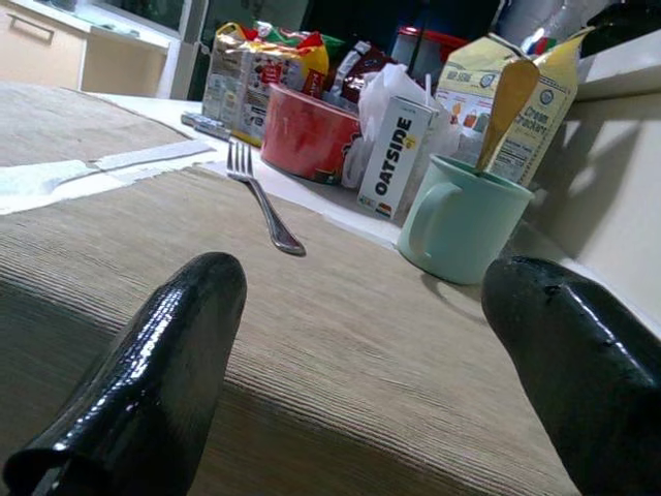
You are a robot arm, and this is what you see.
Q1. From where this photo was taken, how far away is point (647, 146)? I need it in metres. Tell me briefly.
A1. From the viewpoint of this photo, point (647, 146) is 0.371 m away.

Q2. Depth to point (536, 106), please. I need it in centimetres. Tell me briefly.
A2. Point (536, 106) sits 41.4 cm from the camera.

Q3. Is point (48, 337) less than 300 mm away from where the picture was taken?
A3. yep

